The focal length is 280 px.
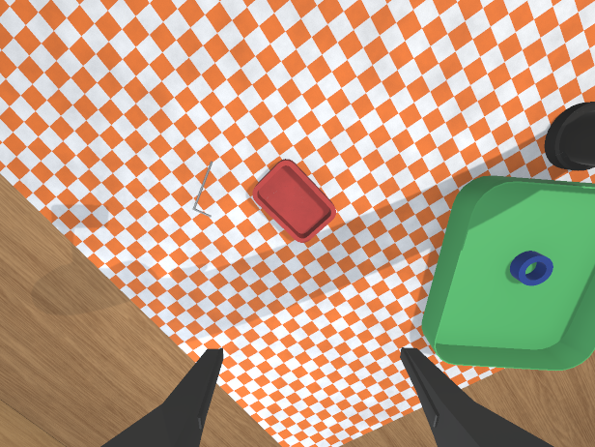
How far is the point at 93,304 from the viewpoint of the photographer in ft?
3.862

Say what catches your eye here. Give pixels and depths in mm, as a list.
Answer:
- tray [294, 200]: 419 mm
- hex key [201, 192]: 414 mm

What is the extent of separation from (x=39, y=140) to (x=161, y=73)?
0.203m

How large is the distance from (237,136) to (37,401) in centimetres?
181.0

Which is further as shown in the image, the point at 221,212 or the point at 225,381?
the point at 225,381

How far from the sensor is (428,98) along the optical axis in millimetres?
380

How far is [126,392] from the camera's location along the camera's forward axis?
133.5 cm

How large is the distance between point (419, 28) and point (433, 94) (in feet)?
0.264

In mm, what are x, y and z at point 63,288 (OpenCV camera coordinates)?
(-974, 271, 1152)

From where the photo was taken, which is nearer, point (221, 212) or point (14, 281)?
point (221, 212)

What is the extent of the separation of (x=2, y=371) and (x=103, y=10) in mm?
1752

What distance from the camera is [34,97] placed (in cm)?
37.2

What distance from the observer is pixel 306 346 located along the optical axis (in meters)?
0.510

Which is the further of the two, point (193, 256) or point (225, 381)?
point (225, 381)

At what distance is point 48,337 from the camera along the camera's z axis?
1.228 m

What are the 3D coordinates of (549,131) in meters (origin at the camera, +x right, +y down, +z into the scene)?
(0.348, -0.128, 0.394)

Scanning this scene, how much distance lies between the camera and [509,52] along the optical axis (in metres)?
0.365

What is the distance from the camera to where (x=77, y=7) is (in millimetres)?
341
